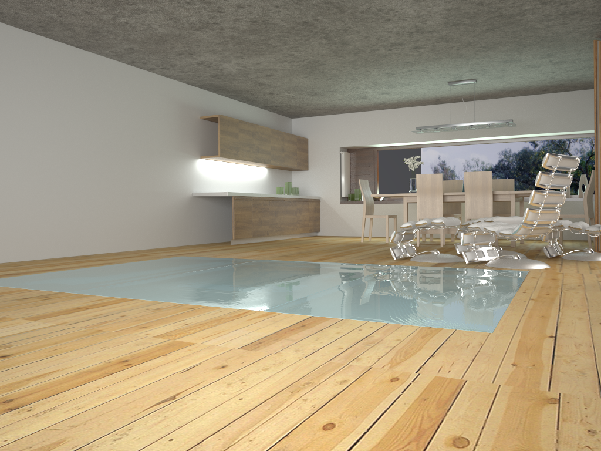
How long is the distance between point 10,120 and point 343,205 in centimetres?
639

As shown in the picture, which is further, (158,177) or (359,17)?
(158,177)

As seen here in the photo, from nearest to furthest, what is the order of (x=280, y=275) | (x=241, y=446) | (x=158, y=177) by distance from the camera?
(x=241, y=446) < (x=280, y=275) < (x=158, y=177)

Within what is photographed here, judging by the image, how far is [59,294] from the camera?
10.6 feet

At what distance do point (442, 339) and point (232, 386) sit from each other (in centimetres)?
93

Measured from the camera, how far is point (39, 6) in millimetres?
4898

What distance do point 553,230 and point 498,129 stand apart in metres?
4.02

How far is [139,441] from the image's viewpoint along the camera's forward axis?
45.4 inches

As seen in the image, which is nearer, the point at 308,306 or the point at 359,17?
the point at 308,306

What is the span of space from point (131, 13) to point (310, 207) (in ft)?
18.9

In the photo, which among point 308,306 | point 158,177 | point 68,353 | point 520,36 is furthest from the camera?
point 158,177

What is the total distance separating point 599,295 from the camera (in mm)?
3055

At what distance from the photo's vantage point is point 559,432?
1.19 metres

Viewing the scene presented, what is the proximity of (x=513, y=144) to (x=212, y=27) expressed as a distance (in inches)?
244

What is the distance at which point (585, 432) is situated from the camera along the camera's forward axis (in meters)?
1.18

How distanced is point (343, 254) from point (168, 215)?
9.35 feet

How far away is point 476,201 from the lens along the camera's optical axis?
22.9ft

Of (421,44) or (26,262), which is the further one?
(421,44)

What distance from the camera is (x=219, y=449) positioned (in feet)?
3.65

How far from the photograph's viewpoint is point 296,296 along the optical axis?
311cm

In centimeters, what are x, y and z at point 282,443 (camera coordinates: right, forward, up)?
(-4, 114, -51)

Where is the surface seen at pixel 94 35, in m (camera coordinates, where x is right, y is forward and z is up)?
(-2.26, 5.71, 1.91)

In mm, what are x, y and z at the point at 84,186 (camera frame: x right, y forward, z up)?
(-2574, 6209, 280)
